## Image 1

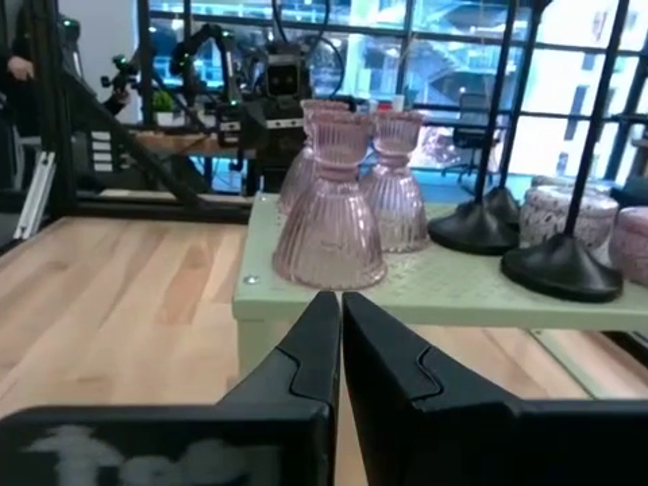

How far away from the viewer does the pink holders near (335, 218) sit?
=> about 24.1 centimetres
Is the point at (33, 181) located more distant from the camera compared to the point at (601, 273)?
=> yes
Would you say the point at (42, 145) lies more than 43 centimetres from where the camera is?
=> yes
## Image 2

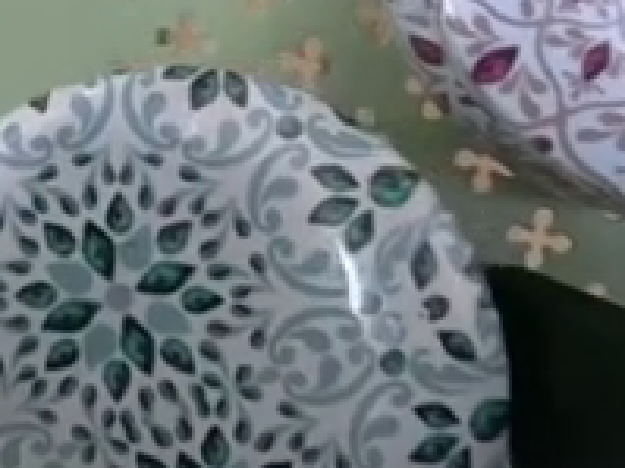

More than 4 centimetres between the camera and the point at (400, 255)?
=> yes
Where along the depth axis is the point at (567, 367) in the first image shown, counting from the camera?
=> about 42.2 centimetres
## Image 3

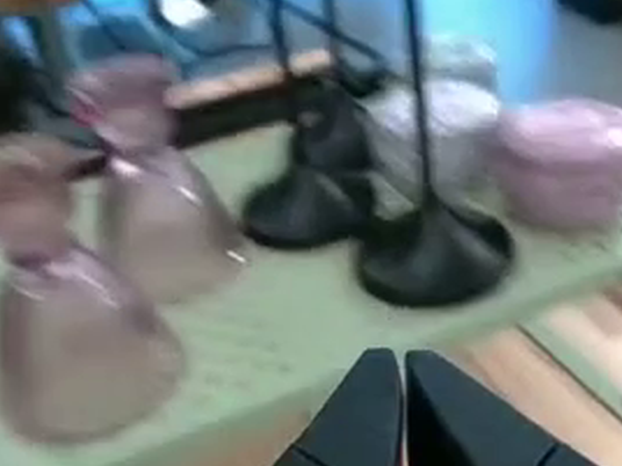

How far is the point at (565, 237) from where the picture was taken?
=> about 32.1 centimetres
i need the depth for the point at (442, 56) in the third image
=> about 41.2 centimetres
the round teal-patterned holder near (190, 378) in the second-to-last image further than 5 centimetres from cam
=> yes
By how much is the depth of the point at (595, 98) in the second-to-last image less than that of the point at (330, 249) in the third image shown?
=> 23.4 centimetres
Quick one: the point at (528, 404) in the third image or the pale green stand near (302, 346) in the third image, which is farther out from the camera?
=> the point at (528, 404) in the third image
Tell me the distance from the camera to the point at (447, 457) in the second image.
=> about 9.1 centimetres
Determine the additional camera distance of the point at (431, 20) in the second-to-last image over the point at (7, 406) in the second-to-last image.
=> about 2.1 centimetres
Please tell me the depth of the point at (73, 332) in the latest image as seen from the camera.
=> about 25.4 centimetres
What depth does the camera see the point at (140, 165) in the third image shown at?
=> about 31.5 centimetres
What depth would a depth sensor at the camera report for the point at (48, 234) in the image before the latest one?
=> about 8.6 centimetres
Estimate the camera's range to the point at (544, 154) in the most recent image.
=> about 30.7 centimetres
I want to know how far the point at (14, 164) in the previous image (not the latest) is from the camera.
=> about 8.5 centimetres
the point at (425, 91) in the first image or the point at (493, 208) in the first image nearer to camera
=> the point at (493, 208) in the first image
